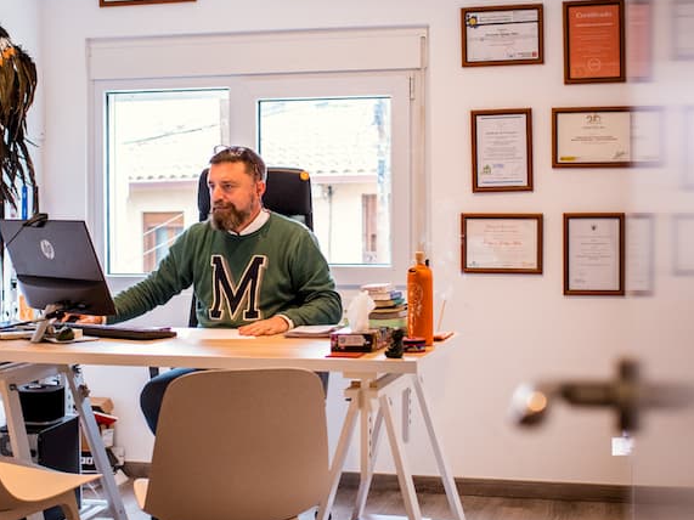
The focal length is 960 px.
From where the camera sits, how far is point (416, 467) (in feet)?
13.8

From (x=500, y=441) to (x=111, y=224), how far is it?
80.4 inches

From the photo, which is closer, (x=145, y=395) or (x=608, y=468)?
(x=145, y=395)

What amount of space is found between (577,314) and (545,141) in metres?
0.73

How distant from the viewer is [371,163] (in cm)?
429

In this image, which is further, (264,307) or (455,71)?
(455,71)

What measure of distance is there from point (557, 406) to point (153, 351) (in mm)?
2194

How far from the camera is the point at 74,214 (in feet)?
14.6

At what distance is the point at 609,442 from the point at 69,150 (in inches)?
107

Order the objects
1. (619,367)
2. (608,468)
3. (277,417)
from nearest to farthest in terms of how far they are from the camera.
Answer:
(619,367), (277,417), (608,468)

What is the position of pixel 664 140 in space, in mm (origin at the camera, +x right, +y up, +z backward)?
(109, 41, -337)

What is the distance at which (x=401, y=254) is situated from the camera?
4262 millimetres

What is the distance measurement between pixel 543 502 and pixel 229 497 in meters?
2.27

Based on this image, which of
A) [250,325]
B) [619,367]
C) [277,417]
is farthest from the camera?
[250,325]

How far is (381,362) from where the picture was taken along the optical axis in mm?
2346

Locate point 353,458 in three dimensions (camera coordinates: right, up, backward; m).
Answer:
(0.03, -0.88, -4.26)

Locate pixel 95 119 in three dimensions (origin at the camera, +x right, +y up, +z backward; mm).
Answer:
(-1181, 659, -4460)

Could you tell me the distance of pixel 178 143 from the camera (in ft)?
14.6

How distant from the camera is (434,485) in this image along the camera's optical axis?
4.14 m

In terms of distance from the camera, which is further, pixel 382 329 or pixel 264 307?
pixel 264 307

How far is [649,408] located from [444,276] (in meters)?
3.79

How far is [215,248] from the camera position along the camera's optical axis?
3459 millimetres

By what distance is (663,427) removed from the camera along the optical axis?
339mm
